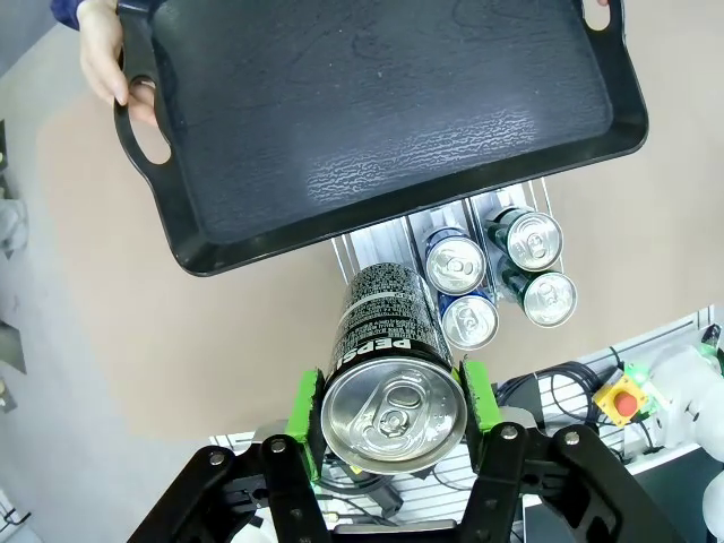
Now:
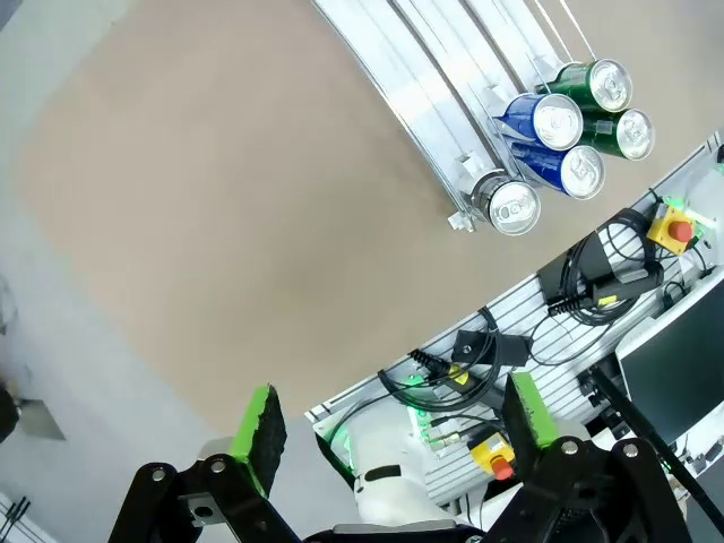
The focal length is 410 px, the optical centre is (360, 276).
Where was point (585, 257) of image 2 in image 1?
[516, 398]
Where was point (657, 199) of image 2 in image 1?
[619, 363]
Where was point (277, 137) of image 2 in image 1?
hidden
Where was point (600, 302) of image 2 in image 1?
hidden
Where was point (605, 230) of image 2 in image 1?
[549, 378]
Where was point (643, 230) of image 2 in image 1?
[592, 390]
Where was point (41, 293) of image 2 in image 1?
[52, 238]
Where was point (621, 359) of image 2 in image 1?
[525, 507]
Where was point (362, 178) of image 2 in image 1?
[294, 257]
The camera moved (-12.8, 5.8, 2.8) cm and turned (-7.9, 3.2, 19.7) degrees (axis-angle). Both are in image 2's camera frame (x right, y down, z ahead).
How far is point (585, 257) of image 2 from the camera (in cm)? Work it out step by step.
Match in image 1: (516, 398)
Lens distortion: too large to triangulate
Depth ≈ 66.4 cm
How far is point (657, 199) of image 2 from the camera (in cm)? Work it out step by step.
Match in image 1: (619, 363)
Lens distortion: too large to triangulate
Depth ≈ 63.4 cm
